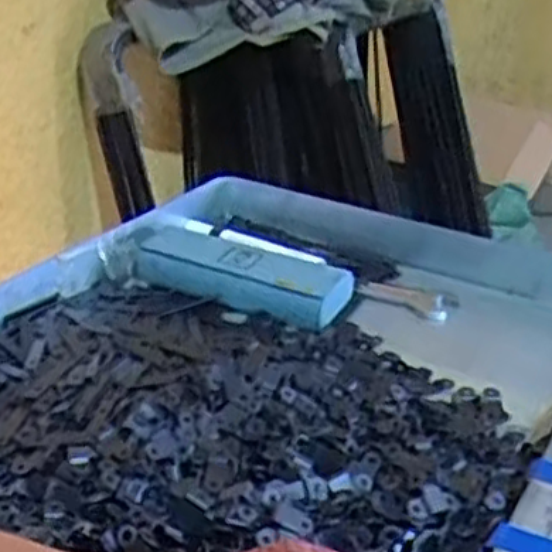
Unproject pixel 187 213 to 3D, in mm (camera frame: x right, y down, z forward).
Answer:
(-78, -56, 786)

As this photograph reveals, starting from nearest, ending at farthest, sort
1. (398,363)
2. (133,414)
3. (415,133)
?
(133,414) → (398,363) → (415,133)

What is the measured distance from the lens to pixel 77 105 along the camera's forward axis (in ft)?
5.08

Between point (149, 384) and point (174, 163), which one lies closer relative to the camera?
point (149, 384)

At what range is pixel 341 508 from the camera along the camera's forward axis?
44.6cm

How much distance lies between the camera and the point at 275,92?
162.9 centimetres

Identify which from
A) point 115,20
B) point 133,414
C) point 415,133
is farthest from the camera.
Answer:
point 415,133

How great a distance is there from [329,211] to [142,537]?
1.257 ft

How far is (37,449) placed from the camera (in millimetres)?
483

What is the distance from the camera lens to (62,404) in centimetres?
52.2

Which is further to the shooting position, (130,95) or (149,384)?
(130,95)

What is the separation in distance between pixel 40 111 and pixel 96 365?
3.499 feet

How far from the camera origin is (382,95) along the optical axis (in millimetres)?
1847

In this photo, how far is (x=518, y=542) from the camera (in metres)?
0.42

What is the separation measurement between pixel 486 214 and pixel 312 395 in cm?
139.2

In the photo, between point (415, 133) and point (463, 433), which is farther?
point (415, 133)

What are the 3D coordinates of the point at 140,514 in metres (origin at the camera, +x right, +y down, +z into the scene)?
(-0.066, 0.116, 0.432)

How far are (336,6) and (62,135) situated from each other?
526 mm

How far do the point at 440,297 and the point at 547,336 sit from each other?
0.262ft

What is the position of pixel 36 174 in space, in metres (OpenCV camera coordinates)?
(-0.424, -0.179, 1.556)

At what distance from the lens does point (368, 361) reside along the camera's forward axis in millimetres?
587

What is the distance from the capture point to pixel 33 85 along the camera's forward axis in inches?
59.08

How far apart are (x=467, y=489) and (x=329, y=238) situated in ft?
1.04
